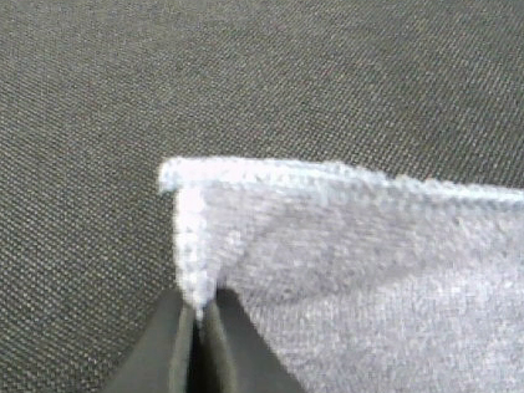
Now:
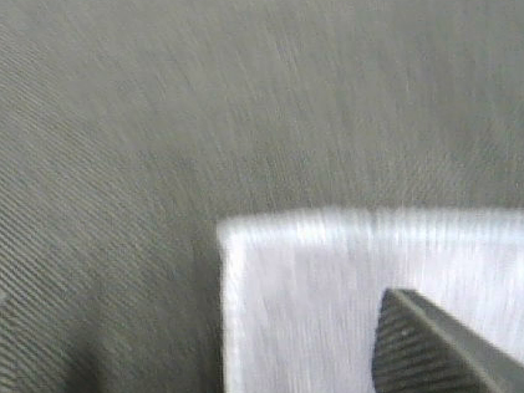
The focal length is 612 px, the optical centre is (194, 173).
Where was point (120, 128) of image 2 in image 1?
[85, 142]
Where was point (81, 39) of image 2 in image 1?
[47, 57]
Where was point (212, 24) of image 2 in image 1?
[178, 37]
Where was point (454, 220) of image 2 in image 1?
moved
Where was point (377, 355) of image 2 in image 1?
on the gripper
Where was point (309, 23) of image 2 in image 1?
[276, 32]
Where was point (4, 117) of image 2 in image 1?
out of view
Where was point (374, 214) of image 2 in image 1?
moved
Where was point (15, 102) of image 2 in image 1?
out of view
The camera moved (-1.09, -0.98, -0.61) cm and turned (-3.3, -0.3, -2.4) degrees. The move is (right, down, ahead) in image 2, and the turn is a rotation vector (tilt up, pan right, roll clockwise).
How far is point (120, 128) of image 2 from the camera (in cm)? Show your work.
Same point in image 1: (85, 142)
Lens distortion: small
Without the rotation = (85, 142) rotated by (3.3, 0.3, 2.4) degrees = (90, 102)
Parallax in x = 90 − 120 = -30 px
Pixels from centre = 90 − 194 = -104 px
Depth = (focal length × move right − pixels from centre × move ahead) ÷ parallax = (612 × (-1.09) − (-104) × (-0.61)) ÷ (-30) = (-667.08 − 63.44) ÷ (-30) = -730.52 ÷ (-30) = 24.4 cm
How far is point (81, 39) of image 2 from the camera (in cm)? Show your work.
Same point in image 1: (47, 57)
Lens distortion: small
Without the rotation = (47, 57) rotated by (3.3, 0.3, 2.4) degrees = (54, 14)
Parallax in x = 54 − 81 = -27 px
Pixels from centre = 54 − 194 = -140 px
Depth = (focal length × move right − pixels from centre × move ahead) ÷ parallax = (612 × (-1.09) − (-140) × (-0.61)) ÷ (-27) = (-667.08 − 85.4) ÷ (-27) = -752.48 ÷ (-27) = 27.9 cm
